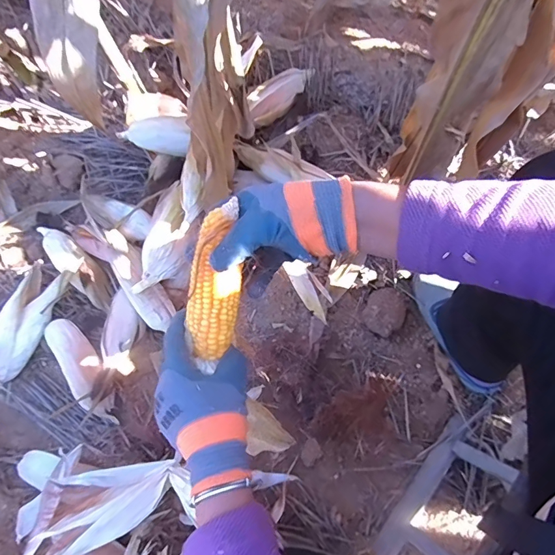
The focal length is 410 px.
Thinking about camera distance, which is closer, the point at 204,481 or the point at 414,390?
the point at 204,481

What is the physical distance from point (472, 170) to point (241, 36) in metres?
0.524

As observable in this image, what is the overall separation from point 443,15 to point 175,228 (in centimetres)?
50.0

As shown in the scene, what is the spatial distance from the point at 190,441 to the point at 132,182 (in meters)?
0.663

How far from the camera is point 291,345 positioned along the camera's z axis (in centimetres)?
75.5

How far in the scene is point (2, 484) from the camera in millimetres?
723

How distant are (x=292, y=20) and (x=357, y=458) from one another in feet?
3.065

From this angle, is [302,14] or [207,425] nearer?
[207,425]

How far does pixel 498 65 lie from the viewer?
0.408m

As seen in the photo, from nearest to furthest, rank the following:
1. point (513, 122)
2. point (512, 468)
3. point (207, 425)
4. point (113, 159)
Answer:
point (207, 425), point (513, 122), point (512, 468), point (113, 159)

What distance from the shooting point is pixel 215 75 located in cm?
58.6

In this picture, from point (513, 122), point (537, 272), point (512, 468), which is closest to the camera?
point (537, 272)

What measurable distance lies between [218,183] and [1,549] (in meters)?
0.690

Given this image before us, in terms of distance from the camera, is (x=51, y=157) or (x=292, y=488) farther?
(x=51, y=157)

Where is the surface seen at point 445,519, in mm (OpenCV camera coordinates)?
(277, 398, 678)

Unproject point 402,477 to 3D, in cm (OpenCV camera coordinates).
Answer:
(21.5, 34.2, 70.8)

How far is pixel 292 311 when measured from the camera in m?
0.791

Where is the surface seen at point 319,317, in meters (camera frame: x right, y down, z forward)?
(0.075, 0.071, 0.733)

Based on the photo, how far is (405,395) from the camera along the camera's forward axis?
75.2 centimetres

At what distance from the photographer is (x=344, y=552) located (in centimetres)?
67.5

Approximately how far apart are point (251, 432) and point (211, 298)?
0.645 feet

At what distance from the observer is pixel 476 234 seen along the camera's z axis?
309 mm

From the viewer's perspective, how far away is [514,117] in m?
0.472
